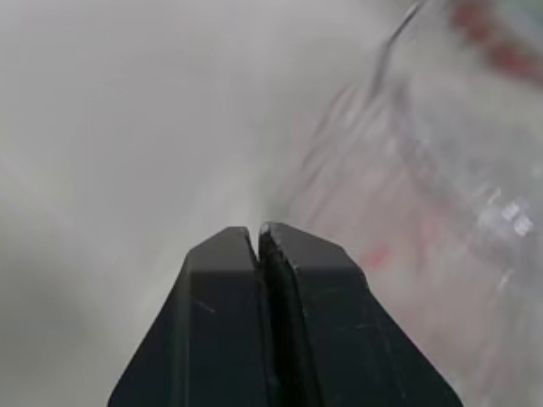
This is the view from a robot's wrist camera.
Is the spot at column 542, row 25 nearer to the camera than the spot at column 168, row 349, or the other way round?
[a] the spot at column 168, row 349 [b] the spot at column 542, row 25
a
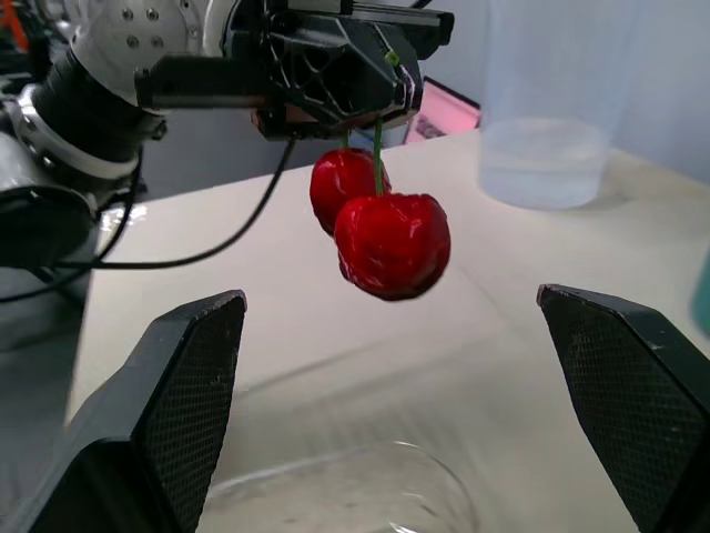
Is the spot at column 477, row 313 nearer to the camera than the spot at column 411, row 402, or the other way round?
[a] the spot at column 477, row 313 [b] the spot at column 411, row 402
b
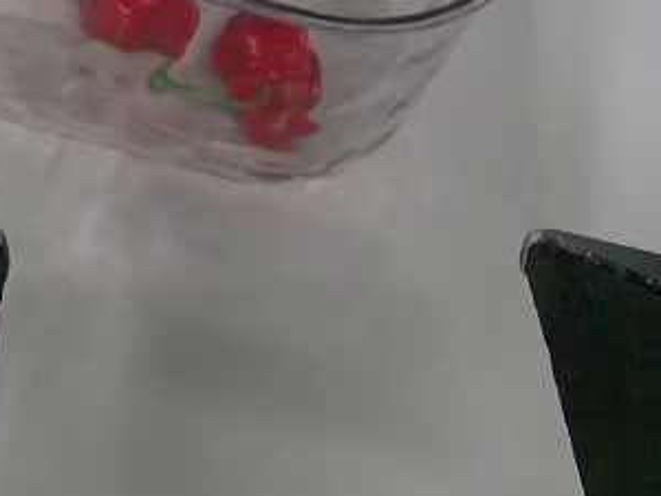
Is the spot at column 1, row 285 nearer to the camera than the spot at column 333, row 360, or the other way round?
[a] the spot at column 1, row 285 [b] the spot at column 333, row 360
a
